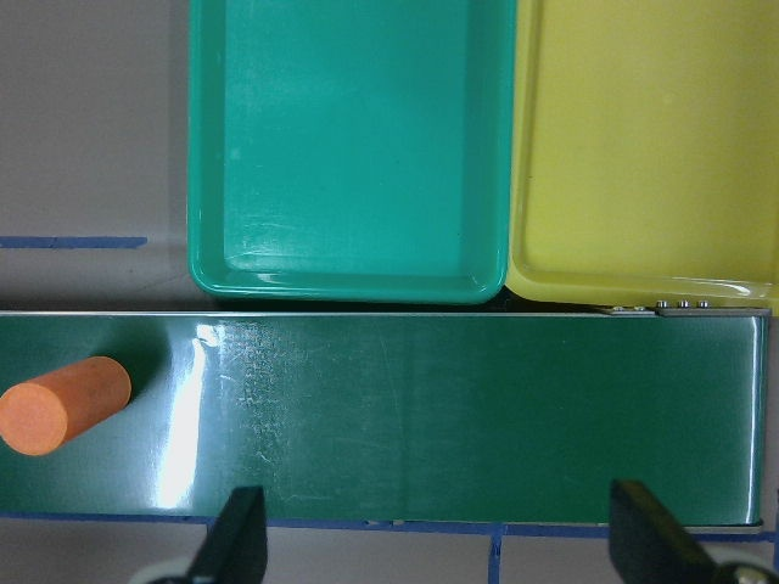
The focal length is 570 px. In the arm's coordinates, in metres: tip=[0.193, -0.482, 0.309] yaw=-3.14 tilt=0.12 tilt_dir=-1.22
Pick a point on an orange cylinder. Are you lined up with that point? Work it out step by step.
Orange cylinder: pixel (55, 406)
Where the gripper would land: (424, 374)
Error right in the picture ≈ -0.227 m
Error up in the picture ≈ -0.007 m
Picture right, in the arm's axes = (cos(yaw), sin(yaw)) = (cos(-3.14), sin(-3.14)) = (-1.000, -0.002)
Picture up, in the arm's axes = (-sin(yaw), cos(yaw)) = (0.002, -1.000)
Move = error right × picture right + error up × picture up = -0.227 × (-1.000, -0.002) + (-0.007) × (0.002, -1.000) = (0.227, 0.007) m
New position = tip + move = (0.193, -0.482) + (0.227, 0.007) = (0.420, -0.475) m
Distance to move = √(0.227² + 0.007²) = 0.227 m
Lined up (within 0.02 m)? 0.227 ≥ 0.02, so no
